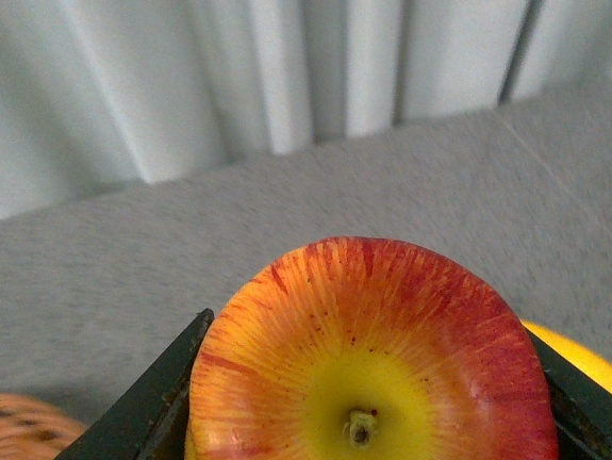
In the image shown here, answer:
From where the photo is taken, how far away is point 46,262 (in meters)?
0.33

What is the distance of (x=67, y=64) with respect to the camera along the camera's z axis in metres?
0.31

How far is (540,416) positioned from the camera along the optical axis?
6.3 cm

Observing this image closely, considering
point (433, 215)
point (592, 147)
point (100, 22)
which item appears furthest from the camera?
point (592, 147)

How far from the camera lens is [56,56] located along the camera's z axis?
1.000 ft

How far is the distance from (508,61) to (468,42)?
0.05m

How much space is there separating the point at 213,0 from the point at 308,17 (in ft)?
0.24

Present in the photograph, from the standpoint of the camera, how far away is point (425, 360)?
0.07 meters

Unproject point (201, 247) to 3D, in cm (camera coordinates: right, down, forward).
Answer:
(-8.0, 1.4, 32.9)

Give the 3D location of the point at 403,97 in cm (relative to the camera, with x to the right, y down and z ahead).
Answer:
(9.7, -13.1, 41.8)

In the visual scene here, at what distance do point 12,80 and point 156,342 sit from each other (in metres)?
0.23

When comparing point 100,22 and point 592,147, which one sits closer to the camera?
point 100,22

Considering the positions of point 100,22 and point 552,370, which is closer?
point 552,370

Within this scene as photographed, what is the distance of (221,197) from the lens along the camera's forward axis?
364 mm

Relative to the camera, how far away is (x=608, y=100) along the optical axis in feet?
1.36

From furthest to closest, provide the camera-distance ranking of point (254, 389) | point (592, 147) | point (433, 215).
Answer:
point (592, 147) > point (433, 215) > point (254, 389)

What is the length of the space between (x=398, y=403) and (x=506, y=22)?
0.39m

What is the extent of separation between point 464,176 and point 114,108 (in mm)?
288

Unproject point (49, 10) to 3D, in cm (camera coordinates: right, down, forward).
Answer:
(-16.9, -14.4, 27.6)

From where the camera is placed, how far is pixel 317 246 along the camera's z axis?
0.07m

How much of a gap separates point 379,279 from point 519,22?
0.39m

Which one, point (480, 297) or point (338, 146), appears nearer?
point (480, 297)

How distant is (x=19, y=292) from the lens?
308 mm
